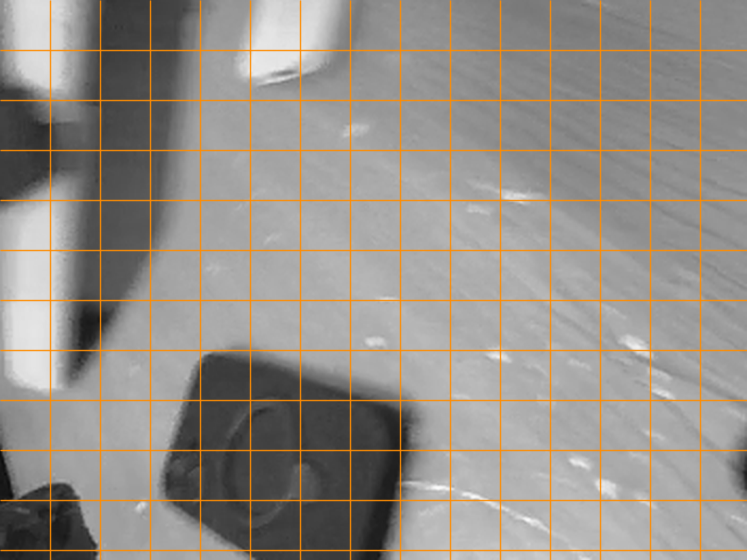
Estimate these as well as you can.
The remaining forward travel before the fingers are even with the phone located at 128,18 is 8.9 centimeters.
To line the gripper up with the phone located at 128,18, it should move 6.9 centimeters left and 3.9 centimeters up.
